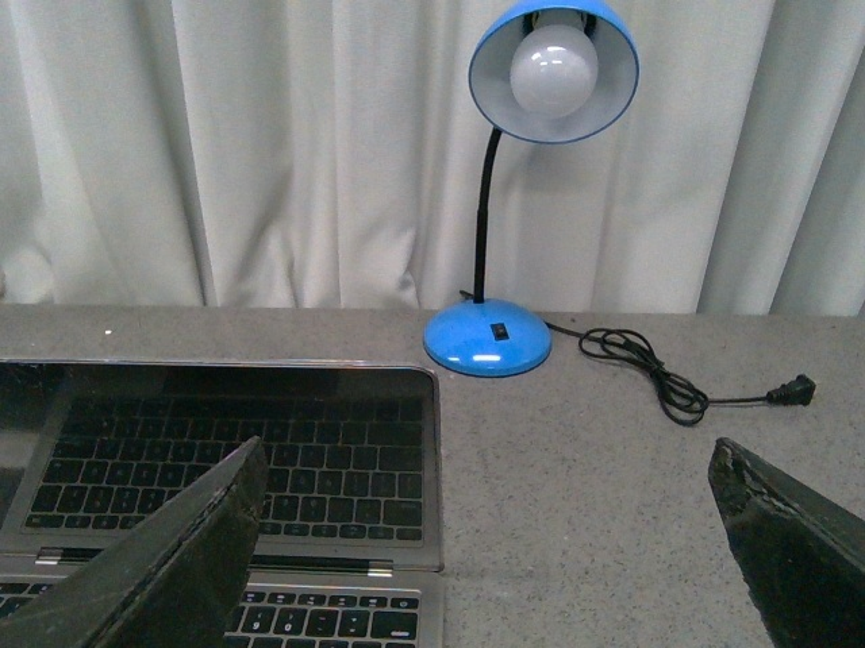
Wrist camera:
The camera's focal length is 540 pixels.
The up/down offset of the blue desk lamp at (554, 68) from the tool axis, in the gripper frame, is 1.7 inches up.
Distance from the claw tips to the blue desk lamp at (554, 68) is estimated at 13.2 inches.
